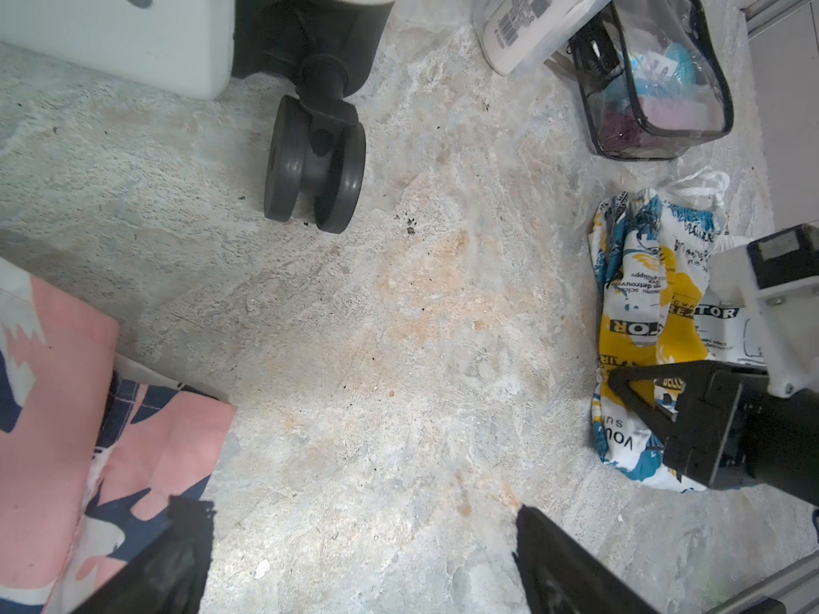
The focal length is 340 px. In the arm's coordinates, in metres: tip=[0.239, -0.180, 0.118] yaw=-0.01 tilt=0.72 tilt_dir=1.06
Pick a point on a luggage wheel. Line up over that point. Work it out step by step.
Luggage wheel: pixel (316, 164)
Going straight down, the gripper lands at: (286, 449)
Offset right in the picture ≈ 0.002 m
Offset up in the picture ≈ 0.135 m
Picture right, in the arm's axes = (cos(yaw), sin(yaw)) = (cos(-0.01), sin(-0.01)) = (1.000, -0.010)
Picture up, in the arm's axes = (-sin(yaw), cos(yaw)) = (0.010, 1.000)
Move = offset right × picture right + offset up × picture up = 0.002 × (1.000, -0.010) + 0.135 × (0.010, 1.000) = (0.003, 0.135) m
New position = tip + move = (0.239, -0.180) + (0.003, 0.135) = (0.242, -0.045) m
Length of the move = √(0.003² + 0.135²) = 0.135 m
Already lined up (within 0.02 m)? 0.135 ≥ 0.02, so no
